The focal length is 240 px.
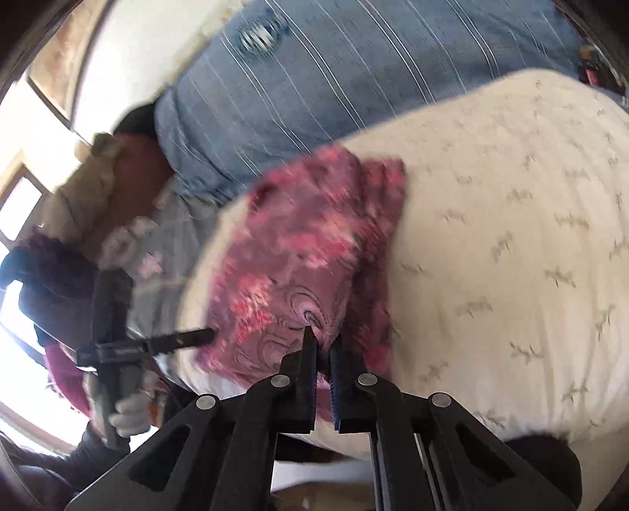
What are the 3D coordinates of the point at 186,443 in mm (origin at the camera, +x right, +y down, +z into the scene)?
(-36, 48, 45)

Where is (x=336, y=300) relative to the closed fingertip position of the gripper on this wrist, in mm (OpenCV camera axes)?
(8, -19, -3)

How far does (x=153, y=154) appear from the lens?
25.13 inches

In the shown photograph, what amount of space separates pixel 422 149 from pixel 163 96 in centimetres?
81.9

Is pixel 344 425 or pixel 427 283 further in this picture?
pixel 427 283

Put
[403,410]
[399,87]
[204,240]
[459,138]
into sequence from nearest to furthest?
1. [403,410]
2. [459,138]
3. [399,87]
4. [204,240]

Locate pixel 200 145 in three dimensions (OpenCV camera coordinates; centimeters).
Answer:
(-33.8, -34.4, 56.4)

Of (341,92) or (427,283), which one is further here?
(341,92)

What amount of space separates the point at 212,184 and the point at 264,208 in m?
0.445

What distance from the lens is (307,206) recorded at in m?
0.214

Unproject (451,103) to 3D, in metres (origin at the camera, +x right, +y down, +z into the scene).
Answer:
(0.212, -0.262, 0.281)

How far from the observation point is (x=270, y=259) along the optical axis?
20.6cm

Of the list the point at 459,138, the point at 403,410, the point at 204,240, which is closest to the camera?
the point at 403,410

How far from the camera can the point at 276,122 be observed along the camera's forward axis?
473 millimetres

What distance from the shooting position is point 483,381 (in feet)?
0.364

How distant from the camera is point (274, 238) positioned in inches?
8.66

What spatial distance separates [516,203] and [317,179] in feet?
0.611

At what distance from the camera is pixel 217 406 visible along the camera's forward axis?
2.47 inches

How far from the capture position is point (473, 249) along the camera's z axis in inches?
5.89

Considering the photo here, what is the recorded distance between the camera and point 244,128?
502 millimetres

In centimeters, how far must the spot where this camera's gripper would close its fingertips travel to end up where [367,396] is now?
6.0

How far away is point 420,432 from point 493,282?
0.119m

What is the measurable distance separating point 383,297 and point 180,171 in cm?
74.3

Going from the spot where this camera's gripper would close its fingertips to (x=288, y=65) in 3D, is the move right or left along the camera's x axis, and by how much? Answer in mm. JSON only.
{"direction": "left", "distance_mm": 67}

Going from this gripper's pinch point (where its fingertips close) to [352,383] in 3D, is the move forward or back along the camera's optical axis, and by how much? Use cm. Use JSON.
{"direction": "back", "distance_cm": 5.0}

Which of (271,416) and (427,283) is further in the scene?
(427,283)

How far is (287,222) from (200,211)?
1.582 feet
